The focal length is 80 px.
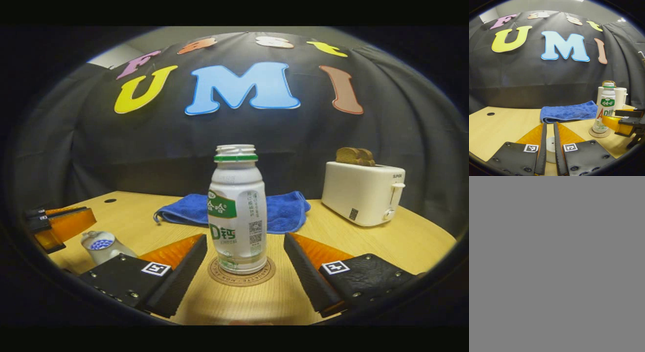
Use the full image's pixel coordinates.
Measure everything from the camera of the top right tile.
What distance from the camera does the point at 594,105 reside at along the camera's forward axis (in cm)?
46.3

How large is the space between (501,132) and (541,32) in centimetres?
84.4

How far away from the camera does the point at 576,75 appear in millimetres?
592

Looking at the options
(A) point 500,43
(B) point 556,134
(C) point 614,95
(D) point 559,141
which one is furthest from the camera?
(A) point 500,43

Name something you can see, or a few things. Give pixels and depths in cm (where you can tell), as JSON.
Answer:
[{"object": "bottle", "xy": [605, 108], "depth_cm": 20.8}, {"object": "white teapot lid", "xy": [550, 149]}]

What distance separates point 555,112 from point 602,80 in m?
0.512

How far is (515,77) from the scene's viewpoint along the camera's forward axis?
0.521 m

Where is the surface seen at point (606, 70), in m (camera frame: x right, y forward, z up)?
(0.474, 0.633, 0.189)

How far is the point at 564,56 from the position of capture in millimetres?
567

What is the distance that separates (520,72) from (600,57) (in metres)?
0.707

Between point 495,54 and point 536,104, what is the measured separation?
59.4 cm

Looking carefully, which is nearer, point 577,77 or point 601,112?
point 601,112

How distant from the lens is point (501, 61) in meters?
0.474

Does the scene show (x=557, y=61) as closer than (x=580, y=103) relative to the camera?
Yes

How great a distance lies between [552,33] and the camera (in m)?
0.540

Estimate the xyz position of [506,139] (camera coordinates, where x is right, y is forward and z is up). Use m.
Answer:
(-0.180, 0.182, -0.217)

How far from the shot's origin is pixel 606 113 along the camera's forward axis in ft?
0.668

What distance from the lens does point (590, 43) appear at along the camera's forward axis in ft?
1.931
